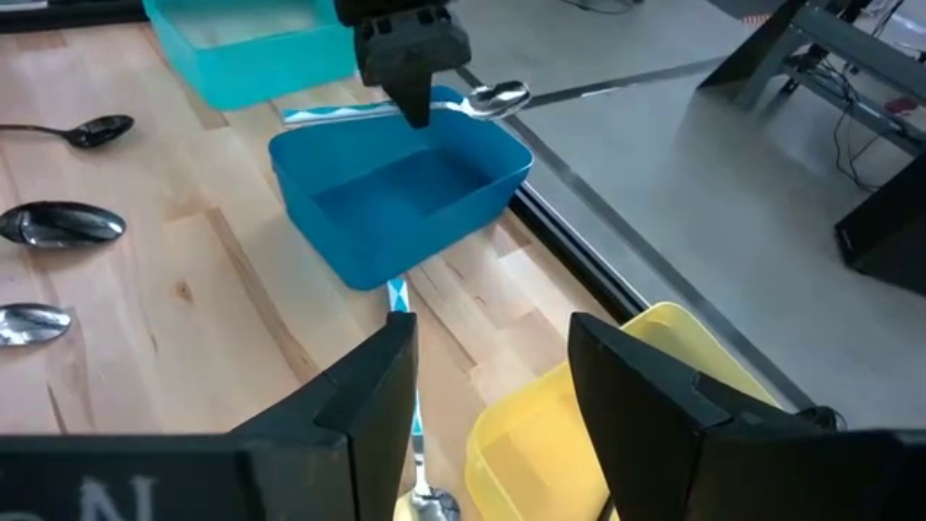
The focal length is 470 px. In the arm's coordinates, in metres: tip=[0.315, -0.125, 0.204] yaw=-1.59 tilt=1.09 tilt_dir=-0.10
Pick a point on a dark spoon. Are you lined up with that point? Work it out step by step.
Dark spoon: pixel (49, 225)
Spot straight below the gripper: below the picture
Gap right in the picture ≈ -0.269 m
Gap up in the picture ≈ 0.170 m
Picture right, in the arm's axes = (cos(yaw), sin(yaw)) = (cos(-1.59), sin(-1.59)) = (-0.019, -1.000)
Picture up, in the arm's axes = (-sin(yaw), cos(yaw)) = (1.000, -0.019)
Move = gap right × picture right + gap up × picture up = -0.269 × (-0.019, -1.000) + 0.170 × (1.000, -0.019) = (0.175, 0.266) m
Target = tip + move = (0.315, -0.125) + (0.175, 0.266) = (0.490, 0.141) m
Length of the move = √(0.175² + 0.266²) = 0.318 m
Lined up (within 0.02 m)? 0.318 ≥ 0.02, so no
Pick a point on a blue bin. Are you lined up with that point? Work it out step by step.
Blue bin: pixel (394, 187)
Spot straight below the gripper: below the picture
Gap right in the picture ≈ -0.040 m
Gap up in the picture ≈ 0.274 m
Picture right, in the arm's axes = (cos(yaw), sin(yaw)) = (cos(-1.59), sin(-1.59)) = (-0.019, -1.000)
Picture up, in the arm's axes = (-sin(yaw), cos(yaw)) = (1.000, -0.019)
Move = gap right × picture right + gap up × picture up = -0.040 × (-0.019, -1.000) + 0.274 × (1.000, -0.019) = (0.275, 0.035) m
Target = tip + move = (0.315, -0.125) + (0.275, 0.035) = (0.590, -0.090) m
Length of the move = √(0.275² + 0.035²) = 0.277 m
Lined up (within 0.02 m)? 0.277 ≥ 0.02, so no
